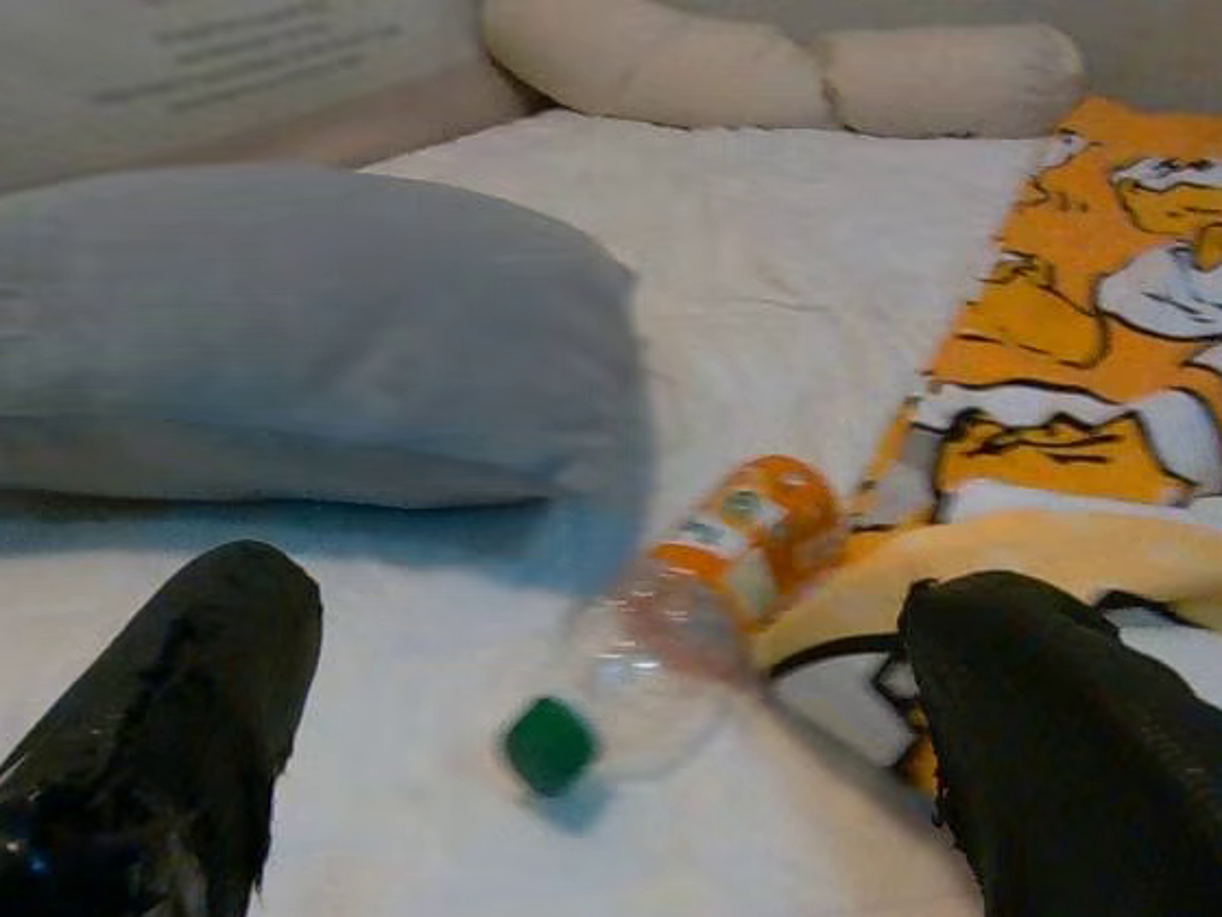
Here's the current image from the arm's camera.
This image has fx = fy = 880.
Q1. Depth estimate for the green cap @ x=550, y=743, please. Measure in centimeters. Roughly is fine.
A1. 28 cm

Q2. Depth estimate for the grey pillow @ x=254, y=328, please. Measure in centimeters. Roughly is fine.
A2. 36 cm

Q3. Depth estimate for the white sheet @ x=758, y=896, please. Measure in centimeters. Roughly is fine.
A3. 26 cm

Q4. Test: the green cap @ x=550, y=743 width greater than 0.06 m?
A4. no

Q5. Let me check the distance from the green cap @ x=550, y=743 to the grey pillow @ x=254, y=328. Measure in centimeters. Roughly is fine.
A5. 21 cm

